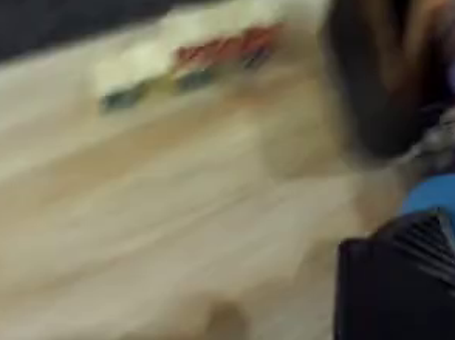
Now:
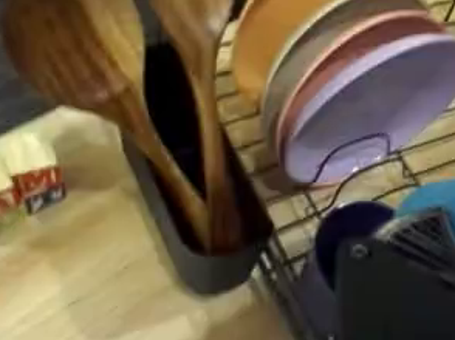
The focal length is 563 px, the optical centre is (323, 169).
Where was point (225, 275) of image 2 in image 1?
[406, 136]
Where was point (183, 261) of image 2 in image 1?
[377, 116]
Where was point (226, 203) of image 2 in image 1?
[416, 78]
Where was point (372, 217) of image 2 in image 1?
out of view
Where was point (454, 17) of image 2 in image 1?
out of view
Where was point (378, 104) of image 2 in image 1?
out of view
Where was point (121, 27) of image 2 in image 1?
out of view
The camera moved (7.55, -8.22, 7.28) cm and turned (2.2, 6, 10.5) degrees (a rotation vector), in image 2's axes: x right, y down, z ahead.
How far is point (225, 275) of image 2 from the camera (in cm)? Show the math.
Same point in image 1: (406, 136)
Lens distortion: small
With the camera's turn undone = (406, 136) rotated by (-2.2, -6, -10.5) degrees = (341, 149)
Shift in y = 149 − 275 = -126 px
Pixels from centre = 149 − 169 = -20 px
Depth = (focal length × move down − pixels from centre × move ahead) ÷ shift = (563 × (-8.22) − (-20) × 7.28) ÷ (-126) = (-4627.86 − (-145.6)) ÷ (-126) = -4482.26 ÷ (-126) = 35.6 cm
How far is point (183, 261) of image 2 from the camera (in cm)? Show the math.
Same point in image 1: (377, 116)
Lens distortion: small
With the camera's turn undone = (377, 116) rotated by (-2.2, -6, -10.5) degrees = (310, 134)
Shift in x = 310 − 183 = 127 px
Pixels from centre = 310 − 323 = -13 px
Depth = (focal length × move right − pixels from centre × move ahead) ÷ shift = (563 × 7.55 − (-13) × 7.28) ÷ 127 = (4250.65 − (-94.64)) ÷ 127 = 4345.29 ÷ 127 = 34.2 cm
